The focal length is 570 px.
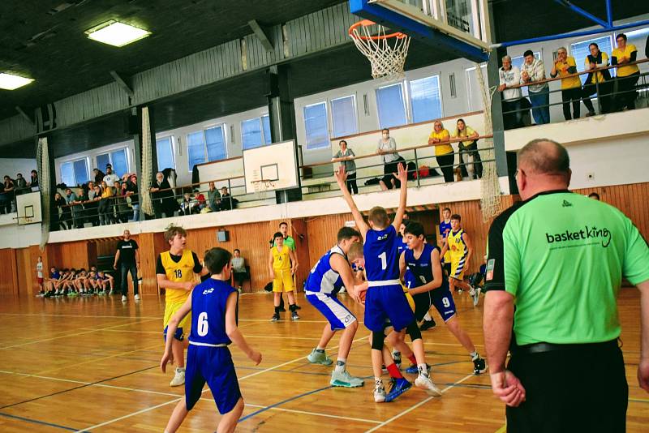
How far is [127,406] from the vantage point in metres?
5.96

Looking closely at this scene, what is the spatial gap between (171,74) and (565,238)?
19.0 meters

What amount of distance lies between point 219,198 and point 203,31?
5.28 meters

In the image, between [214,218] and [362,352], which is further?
[214,218]

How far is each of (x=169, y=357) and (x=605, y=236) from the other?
3727 millimetres

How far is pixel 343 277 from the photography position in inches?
229

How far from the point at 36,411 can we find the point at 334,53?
13.2 metres

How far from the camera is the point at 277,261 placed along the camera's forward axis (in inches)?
464

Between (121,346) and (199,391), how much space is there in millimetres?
6369

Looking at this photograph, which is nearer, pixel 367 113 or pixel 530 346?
pixel 530 346

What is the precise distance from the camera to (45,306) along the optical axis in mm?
19438

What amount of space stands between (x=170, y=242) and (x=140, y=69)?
1543cm

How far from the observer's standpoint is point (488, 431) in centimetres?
431

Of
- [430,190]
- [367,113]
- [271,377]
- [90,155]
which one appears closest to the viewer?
[271,377]

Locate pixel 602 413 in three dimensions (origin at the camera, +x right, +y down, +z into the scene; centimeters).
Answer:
(109, 78, 222)

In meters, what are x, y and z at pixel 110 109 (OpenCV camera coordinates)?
(-8.05, -4.05, 21.33)

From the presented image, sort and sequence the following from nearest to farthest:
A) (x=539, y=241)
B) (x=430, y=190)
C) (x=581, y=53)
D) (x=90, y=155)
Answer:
1. (x=539, y=241)
2. (x=430, y=190)
3. (x=581, y=53)
4. (x=90, y=155)

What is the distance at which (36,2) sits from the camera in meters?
14.3

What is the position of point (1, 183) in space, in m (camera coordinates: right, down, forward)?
(-15.61, -1.59, 27.34)

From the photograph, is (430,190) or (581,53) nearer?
(430,190)

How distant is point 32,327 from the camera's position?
13523 millimetres

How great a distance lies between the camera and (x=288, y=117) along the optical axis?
17.4 metres

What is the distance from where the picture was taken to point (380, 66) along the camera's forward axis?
9.67 metres
